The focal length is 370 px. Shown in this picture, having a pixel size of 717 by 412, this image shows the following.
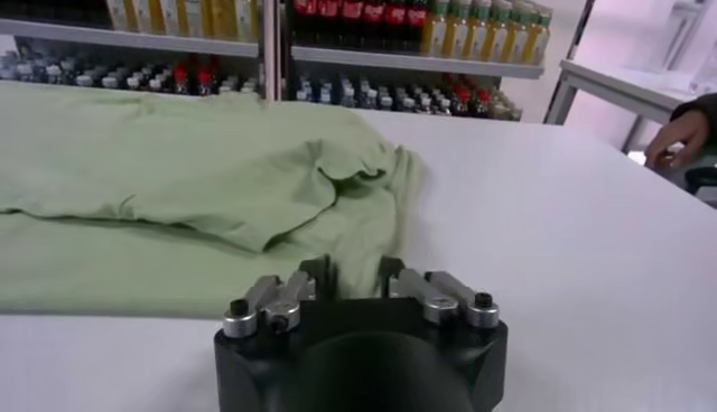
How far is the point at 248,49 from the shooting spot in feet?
3.580

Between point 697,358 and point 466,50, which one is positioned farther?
point 466,50

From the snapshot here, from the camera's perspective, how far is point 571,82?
1.135 metres

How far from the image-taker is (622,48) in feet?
6.461

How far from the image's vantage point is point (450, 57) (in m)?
1.228

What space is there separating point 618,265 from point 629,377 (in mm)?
97

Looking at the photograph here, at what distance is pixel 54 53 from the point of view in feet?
3.743

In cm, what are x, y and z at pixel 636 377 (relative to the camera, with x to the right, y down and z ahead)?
(13.2, 8.0, 17.7)

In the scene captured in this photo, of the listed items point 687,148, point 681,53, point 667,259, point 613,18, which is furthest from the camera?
point 613,18

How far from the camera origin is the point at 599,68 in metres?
1.047

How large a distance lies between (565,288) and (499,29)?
122.4cm

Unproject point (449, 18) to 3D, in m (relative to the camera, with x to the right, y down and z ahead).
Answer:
(0.277, -0.609, 1.172)

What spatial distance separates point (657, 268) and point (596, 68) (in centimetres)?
101.0

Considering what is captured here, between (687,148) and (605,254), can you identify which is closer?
(605,254)

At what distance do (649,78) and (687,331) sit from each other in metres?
1.034

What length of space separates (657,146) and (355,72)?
37.82 inches

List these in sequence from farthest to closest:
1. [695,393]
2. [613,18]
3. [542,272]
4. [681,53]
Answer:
[613,18]
[681,53]
[542,272]
[695,393]

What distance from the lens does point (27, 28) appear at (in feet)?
3.333

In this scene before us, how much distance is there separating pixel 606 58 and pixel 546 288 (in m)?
2.309

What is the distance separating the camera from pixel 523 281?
0.225 metres

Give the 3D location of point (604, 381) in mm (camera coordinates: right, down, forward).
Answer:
(113, 80, 172)

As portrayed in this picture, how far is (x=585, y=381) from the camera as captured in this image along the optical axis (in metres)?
0.171

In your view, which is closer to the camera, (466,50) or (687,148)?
(687,148)
